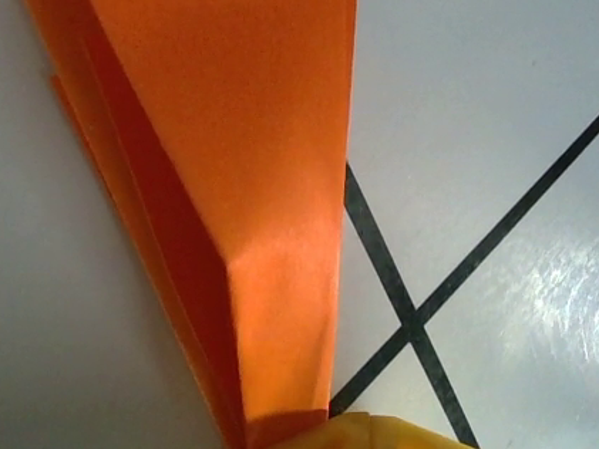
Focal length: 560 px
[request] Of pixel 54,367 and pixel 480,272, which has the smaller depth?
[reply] pixel 54,367
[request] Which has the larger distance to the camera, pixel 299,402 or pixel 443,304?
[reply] pixel 443,304
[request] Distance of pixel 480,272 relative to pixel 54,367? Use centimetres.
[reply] 7.6 centimeters
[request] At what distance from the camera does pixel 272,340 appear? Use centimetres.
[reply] 7.5 centimeters
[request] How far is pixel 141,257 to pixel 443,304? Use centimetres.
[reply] 5.7 centimeters
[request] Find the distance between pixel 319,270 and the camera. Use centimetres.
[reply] 7.9 centimeters
